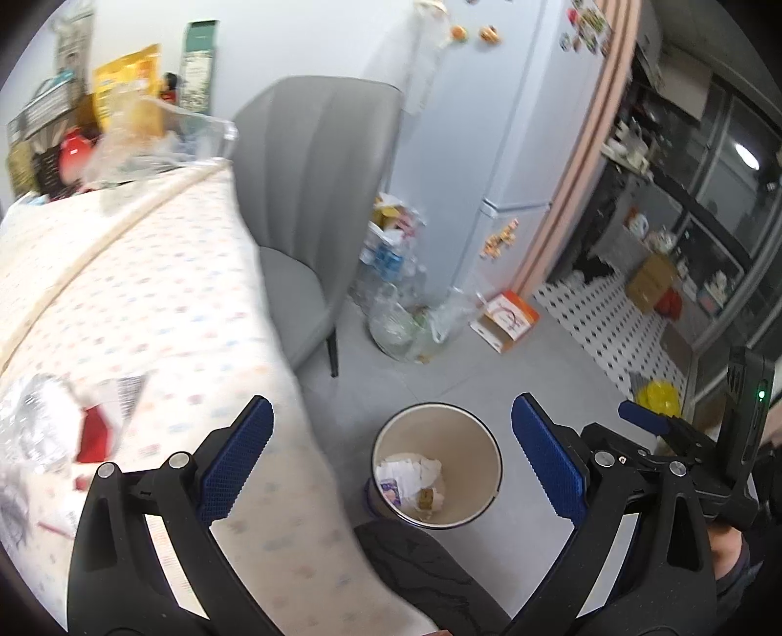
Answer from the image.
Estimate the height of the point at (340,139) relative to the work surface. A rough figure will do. 3 centimeters.
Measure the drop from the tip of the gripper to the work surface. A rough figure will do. 6 centimeters.
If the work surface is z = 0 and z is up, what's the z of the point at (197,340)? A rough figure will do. 0 centimeters.
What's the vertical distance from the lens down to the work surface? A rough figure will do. 18 centimeters.
